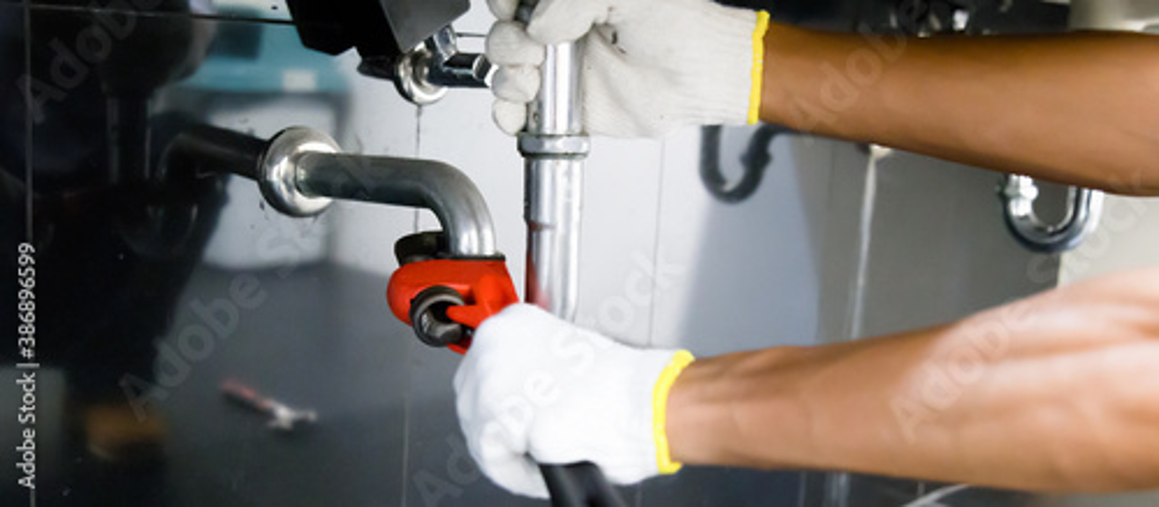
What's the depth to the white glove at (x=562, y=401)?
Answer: 0.857 meters from the camera.
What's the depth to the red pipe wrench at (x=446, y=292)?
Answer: 0.924 meters from the camera.
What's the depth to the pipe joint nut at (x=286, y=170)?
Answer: 1.115 meters from the camera.
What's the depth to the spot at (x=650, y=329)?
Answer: 1.461 meters from the camera.
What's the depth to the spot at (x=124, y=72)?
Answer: 1.054 meters from the camera.
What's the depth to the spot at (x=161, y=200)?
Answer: 1.087 meters from the camera.
